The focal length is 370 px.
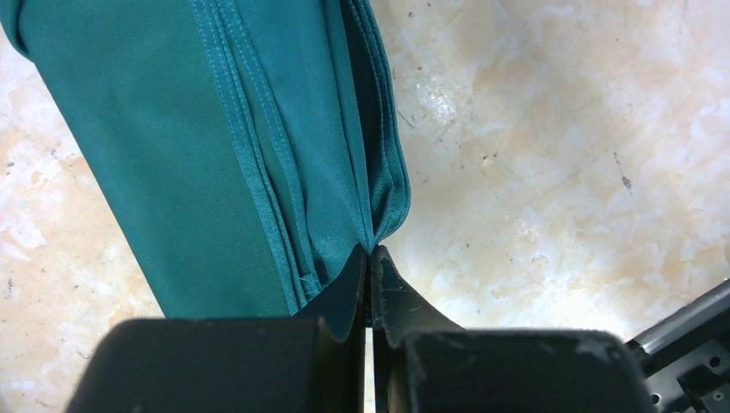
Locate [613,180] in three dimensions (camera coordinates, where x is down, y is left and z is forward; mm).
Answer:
(-14, -132, 201)

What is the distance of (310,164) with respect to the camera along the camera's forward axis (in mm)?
164

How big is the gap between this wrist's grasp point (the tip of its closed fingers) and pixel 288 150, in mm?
61

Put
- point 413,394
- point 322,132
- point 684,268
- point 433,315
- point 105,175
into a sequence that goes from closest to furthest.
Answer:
point 413,394 < point 433,315 < point 322,132 < point 105,175 < point 684,268

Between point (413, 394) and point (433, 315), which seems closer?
point (413, 394)

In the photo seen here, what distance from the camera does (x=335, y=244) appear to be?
167 millimetres

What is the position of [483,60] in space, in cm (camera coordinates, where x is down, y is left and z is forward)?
(-7.4, -5.7, 18.7)

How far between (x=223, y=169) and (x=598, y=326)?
22.6cm

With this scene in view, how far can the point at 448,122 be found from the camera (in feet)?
0.628

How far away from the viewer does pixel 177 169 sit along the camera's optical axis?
0.591 feet

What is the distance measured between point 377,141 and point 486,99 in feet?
0.210

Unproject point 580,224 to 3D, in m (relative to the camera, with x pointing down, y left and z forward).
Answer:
(0.010, -0.116, 0.205)

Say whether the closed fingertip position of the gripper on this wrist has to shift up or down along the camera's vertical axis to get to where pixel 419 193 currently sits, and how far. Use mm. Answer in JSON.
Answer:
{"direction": "up", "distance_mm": 26}

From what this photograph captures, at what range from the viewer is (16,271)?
0.195 meters

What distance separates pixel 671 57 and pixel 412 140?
0.141 metres

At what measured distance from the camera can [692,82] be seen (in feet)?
0.634

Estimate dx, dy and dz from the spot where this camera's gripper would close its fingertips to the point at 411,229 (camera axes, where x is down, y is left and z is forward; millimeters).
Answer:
(-7, -21, 51)

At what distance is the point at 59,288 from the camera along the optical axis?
0.198 m

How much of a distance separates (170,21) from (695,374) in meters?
0.338

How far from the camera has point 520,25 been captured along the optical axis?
0.184m

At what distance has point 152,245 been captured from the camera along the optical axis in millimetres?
190

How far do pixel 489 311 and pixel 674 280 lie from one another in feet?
0.361

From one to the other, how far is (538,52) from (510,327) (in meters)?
0.150

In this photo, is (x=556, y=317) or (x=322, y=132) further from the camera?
(x=556, y=317)

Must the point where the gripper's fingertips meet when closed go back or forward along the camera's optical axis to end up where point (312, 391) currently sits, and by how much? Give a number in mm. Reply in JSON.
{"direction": "back", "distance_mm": 117}

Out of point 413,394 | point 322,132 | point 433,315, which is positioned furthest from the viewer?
point 322,132

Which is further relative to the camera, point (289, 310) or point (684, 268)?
point (684, 268)
